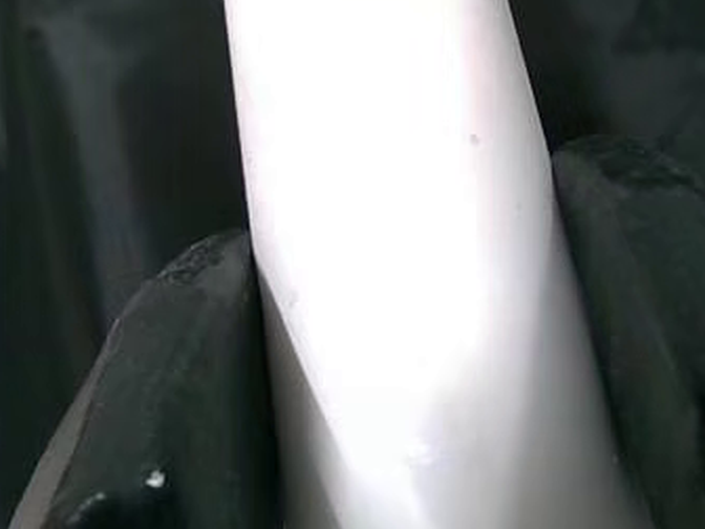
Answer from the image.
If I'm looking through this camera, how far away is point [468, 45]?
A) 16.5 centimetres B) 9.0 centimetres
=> B) 9.0 centimetres
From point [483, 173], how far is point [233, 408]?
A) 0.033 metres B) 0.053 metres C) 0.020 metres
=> A) 0.033 metres
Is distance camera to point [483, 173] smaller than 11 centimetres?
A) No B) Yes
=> B) Yes
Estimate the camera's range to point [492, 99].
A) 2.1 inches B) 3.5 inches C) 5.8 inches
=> B) 3.5 inches
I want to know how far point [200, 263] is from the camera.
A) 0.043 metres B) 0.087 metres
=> B) 0.087 metres
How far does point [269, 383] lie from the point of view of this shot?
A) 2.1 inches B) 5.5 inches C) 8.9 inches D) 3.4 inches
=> D) 3.4 inches
